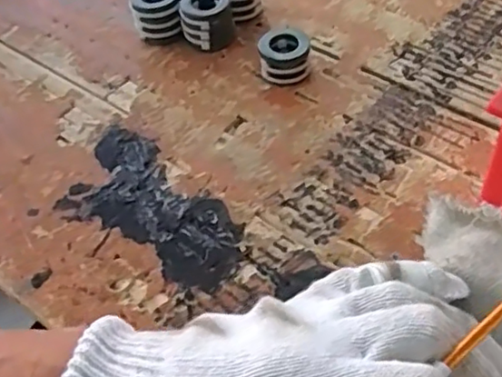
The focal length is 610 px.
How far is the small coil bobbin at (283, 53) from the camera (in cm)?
55.1
